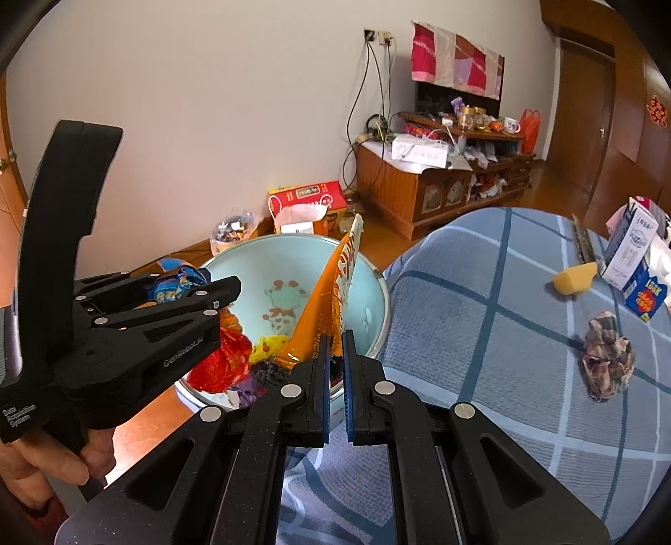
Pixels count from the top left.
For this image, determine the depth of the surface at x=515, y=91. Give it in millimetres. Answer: 1552
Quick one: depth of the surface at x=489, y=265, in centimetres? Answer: 24.4
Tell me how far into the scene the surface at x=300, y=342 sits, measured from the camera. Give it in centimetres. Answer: 13.0
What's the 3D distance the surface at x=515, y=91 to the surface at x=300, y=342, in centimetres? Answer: 293.7
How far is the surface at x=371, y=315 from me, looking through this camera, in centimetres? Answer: 26.1
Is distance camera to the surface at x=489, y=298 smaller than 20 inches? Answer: yes
